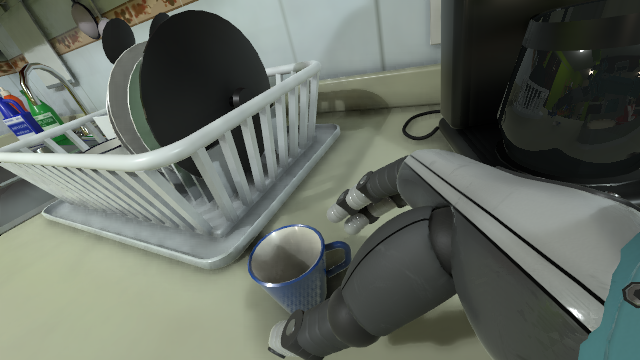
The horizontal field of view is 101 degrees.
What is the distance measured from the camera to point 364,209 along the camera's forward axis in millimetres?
198

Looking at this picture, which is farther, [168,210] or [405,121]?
[405,121]

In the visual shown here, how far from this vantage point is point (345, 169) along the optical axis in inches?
15.66

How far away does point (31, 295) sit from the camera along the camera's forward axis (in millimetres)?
323

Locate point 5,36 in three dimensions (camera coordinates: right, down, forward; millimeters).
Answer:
(-1282, -585, 1089)

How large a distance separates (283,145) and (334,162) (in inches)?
3.39

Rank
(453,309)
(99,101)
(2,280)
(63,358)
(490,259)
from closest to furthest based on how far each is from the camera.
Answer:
(490,259) < (453,309) < (63,358) < (2,280) < (99,101)

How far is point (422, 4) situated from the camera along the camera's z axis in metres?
0.454

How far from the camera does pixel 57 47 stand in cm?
97.7

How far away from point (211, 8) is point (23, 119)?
1097mm

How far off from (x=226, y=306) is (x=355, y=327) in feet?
0.630

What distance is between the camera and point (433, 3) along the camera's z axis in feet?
1.444

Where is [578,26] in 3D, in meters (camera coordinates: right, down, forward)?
(0.183, -0.109, 0.190)

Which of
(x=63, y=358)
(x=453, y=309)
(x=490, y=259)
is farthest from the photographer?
(x=63, y=358)

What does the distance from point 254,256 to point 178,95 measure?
8.36 inches

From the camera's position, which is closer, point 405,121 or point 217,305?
point 217,305

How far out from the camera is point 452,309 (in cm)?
19.6

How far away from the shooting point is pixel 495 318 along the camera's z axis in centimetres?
5.7

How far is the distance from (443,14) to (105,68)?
109.6 centimetres

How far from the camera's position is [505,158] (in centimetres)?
28.2

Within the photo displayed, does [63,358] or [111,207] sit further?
[111,207]

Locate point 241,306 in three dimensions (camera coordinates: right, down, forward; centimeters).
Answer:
(-7.1, 11.4, 24.0)

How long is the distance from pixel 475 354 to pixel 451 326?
0.066 ft
